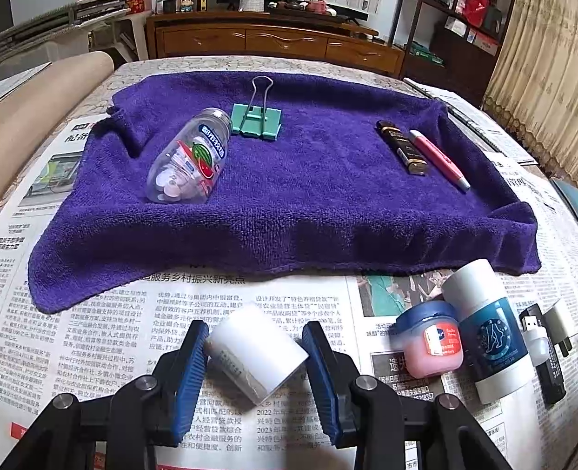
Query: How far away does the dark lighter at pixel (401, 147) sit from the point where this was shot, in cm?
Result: 24.2 cm, roughly.
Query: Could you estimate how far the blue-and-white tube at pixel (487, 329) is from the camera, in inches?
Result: Roughly 4.5 in from the viewpoint.
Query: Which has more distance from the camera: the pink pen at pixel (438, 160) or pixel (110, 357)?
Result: The pink pen at pixel (438, 160) is further away.
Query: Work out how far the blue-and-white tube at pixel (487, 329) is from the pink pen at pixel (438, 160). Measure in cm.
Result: Straight line: 18.3 cm.
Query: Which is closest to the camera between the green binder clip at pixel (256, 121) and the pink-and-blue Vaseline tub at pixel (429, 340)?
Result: The pink-and-blue Vaseline tub, it seems.
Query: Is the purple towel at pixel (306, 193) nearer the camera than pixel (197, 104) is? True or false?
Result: True
